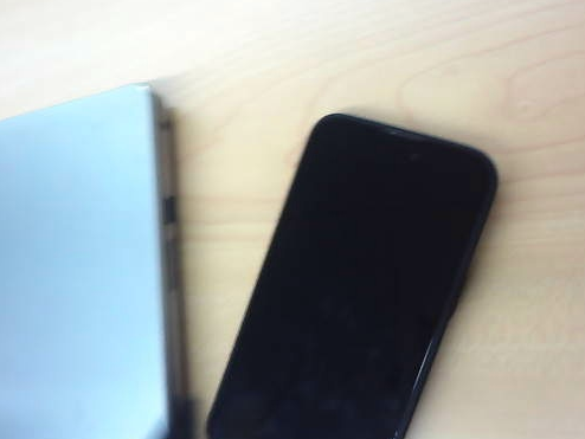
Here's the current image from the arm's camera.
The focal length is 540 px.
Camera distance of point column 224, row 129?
267 millimetres

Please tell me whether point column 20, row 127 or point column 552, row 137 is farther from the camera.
point column 20, row 127

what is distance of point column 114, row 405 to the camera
250 millimetres

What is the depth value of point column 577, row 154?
207 millimetres

